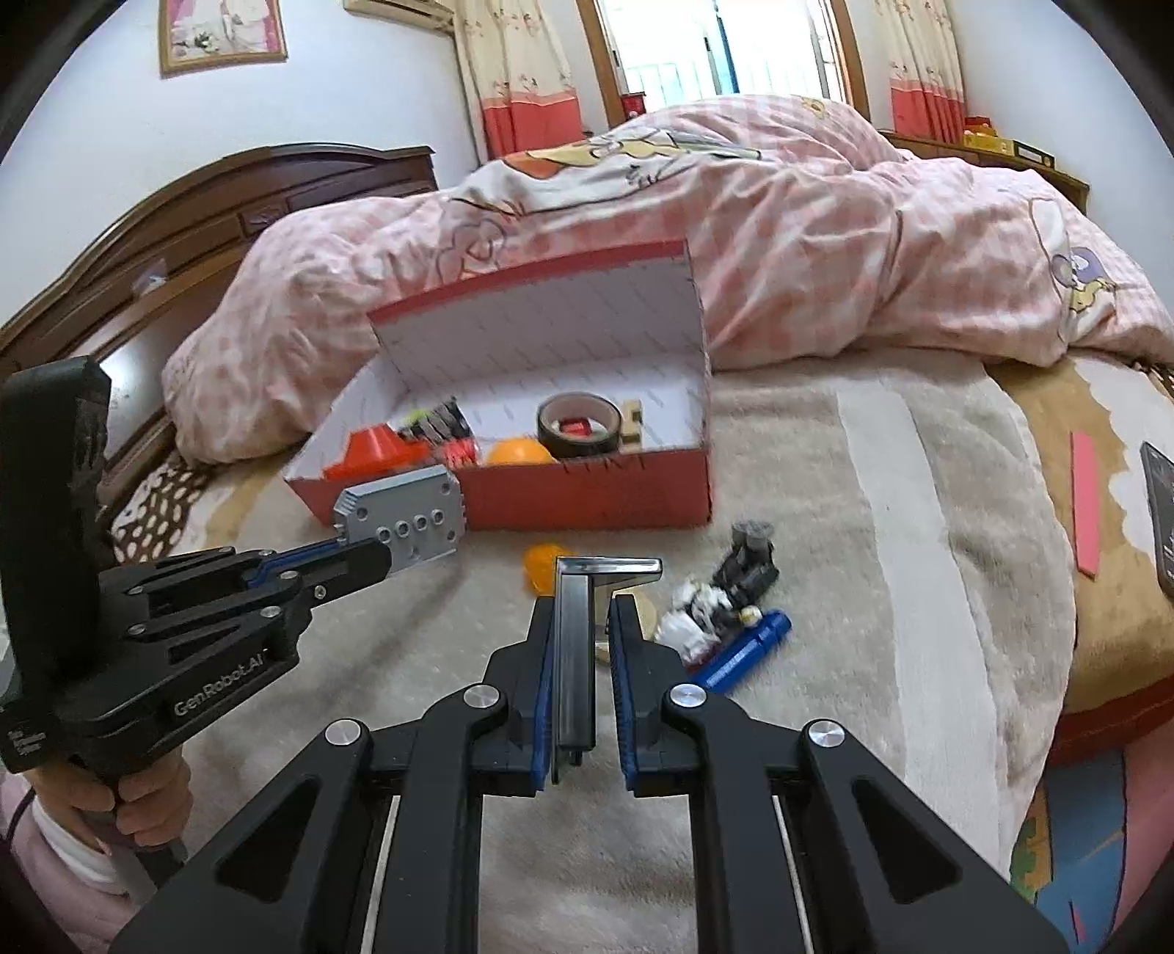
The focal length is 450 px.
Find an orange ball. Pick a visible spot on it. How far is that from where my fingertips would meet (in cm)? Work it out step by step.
Where the fingertips would meet: at (591, 618), depth: about 12.9 cm
Orange ball: at (515, 448), depth: about 23.7 cm
Forward = object depth - fingertip depth = 23.7 - 12.9 = 10.8 cm
Right of the fingertips: about -3.9 cm
Down from the fingertips: about -6.1 cm
Total distance = sqrt(forward^2 + right^2 + down^2) = sqrt(10.8^2 + (-3.9)^2 + (-6.1)^2) = 13.0 cm
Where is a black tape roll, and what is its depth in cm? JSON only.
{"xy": [569, 405], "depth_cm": 26.2}
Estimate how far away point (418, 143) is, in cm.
156.9
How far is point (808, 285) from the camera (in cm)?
27.0
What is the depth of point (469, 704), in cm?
7.4
